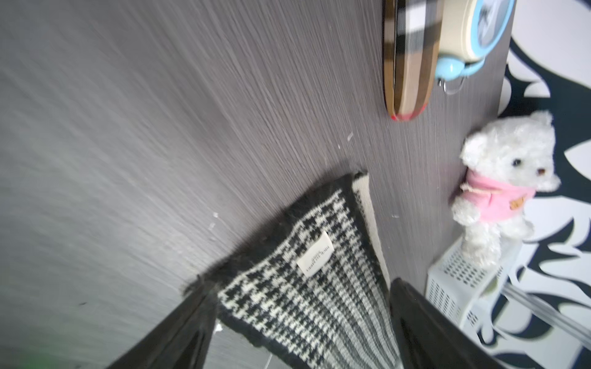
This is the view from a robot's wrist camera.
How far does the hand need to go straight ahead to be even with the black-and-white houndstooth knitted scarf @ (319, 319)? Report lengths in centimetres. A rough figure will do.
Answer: The axial distance from the jaws to the black-and-white houndstooth knitted scarf @ (319, 319) is 12 centimetres.
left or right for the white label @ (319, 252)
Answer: For alignment with the white label @ (319, 252), the direction of travel is right.
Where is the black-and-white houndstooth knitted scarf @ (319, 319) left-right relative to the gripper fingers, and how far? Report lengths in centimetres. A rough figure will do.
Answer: In the left-right direction, the black-and-white houndstooth knitted scarf @ (319, 319) is displaced from the claw by 3 centimetres right.
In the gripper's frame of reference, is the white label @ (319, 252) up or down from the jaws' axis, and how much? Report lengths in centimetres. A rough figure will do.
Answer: The TCP, moving up or down in the gripper's frame to center on the white label @ (319, 252), needs to go 11 centimetres down.
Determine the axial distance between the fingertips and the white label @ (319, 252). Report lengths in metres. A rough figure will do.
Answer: The forward distance from the fingertips along the gripper's pointing direction to the white label @ (319, 252) is 0.13 metres.
